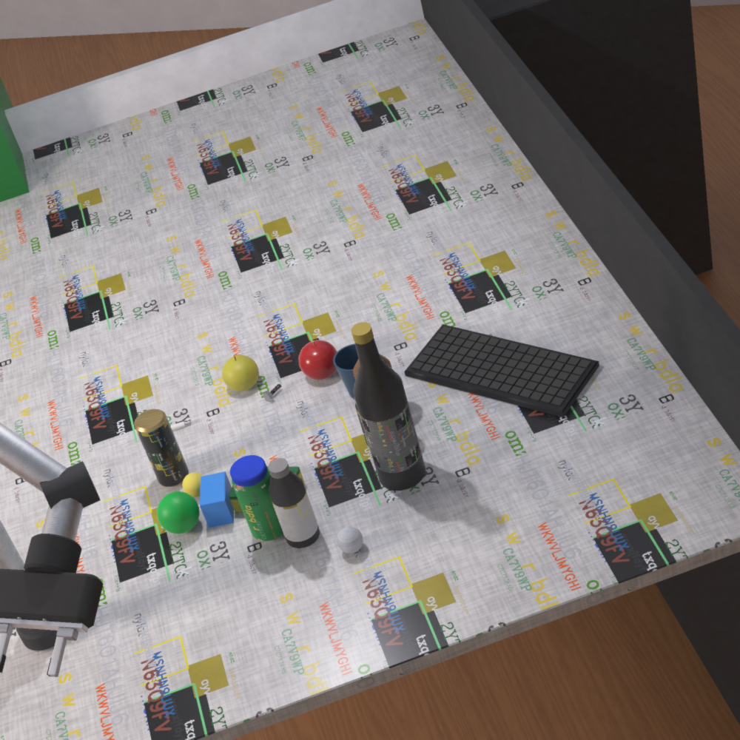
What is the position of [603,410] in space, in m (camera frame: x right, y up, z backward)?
(0.370, -0.064, -2.381)

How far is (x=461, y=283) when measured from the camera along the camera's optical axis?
2.705 meters

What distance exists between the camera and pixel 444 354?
254.2cm

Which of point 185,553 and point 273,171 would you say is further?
point 273,171

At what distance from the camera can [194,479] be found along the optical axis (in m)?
2.409

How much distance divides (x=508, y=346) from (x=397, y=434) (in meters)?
0.343

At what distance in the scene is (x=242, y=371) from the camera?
257.0 centimetres

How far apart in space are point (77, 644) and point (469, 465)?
0.657 meters

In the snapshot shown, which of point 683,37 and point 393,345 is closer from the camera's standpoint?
point 393,345

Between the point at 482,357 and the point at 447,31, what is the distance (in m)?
1.053

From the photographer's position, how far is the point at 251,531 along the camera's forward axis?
232.3cm

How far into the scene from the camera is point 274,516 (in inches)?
90.21

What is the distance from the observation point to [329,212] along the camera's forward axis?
296.8 centimetres

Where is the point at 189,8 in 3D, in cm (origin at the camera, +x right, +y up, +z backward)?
(-66.2, 132.3, -549.4)

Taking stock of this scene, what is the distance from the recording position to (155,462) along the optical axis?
2425 millimetres

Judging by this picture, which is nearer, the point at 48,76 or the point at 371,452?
the point at 371,452

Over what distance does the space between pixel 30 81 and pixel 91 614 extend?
4.063m
